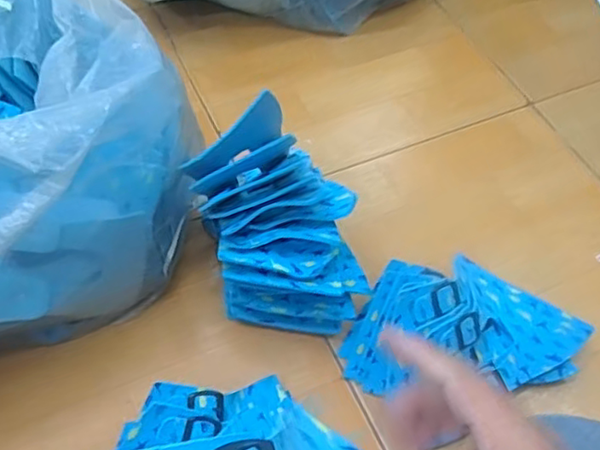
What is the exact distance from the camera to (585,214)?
75.7cm

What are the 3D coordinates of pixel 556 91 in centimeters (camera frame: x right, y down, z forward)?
(34.5, -18.0, 87.3)

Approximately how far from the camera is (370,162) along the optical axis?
0.796m

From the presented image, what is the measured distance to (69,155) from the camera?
0.463 metres

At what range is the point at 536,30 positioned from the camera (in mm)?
944

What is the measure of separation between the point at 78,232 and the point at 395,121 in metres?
0.464

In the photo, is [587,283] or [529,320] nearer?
[529,320]

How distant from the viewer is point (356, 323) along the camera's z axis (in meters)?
0.652

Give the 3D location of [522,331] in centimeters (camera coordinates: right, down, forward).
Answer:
(22.0, 10.5, 64.1)

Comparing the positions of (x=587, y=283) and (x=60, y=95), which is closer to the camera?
(x=60, y=95)

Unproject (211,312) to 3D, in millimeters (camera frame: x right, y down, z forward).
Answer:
(-95, 93, 682)

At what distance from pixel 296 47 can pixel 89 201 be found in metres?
0.454

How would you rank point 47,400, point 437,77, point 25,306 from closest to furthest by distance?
point 25,306, point 47,400, point 437,77

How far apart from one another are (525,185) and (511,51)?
25.8cm

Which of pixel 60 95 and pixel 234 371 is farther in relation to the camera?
pixel 234 371

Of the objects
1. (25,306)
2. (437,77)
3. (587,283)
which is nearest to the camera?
(25,306)

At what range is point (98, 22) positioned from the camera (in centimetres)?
60.7

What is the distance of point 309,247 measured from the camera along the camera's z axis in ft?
1.970

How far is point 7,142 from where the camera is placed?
453mm

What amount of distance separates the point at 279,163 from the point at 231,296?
5.59 inches

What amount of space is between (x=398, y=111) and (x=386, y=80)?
0.058 meters

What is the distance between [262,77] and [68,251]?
431 mm

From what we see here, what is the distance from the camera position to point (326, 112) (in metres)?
0.855
